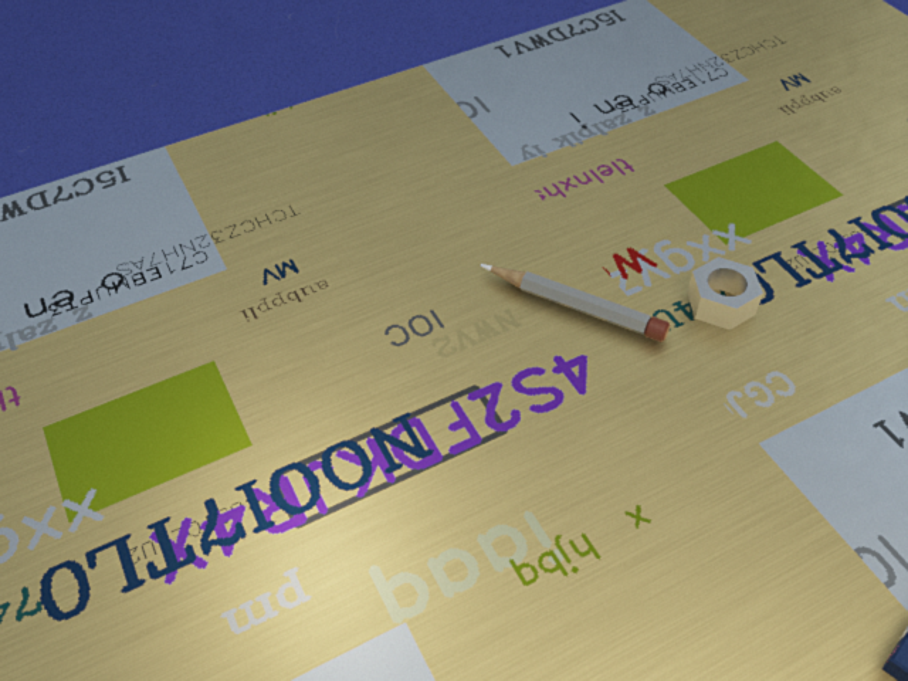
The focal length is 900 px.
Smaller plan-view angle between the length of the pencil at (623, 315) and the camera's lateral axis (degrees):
28°
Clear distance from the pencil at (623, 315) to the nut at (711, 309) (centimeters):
1.4 cm
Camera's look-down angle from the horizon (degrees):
50°
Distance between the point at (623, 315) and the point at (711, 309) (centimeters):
3.6 cm
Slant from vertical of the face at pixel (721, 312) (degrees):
1°
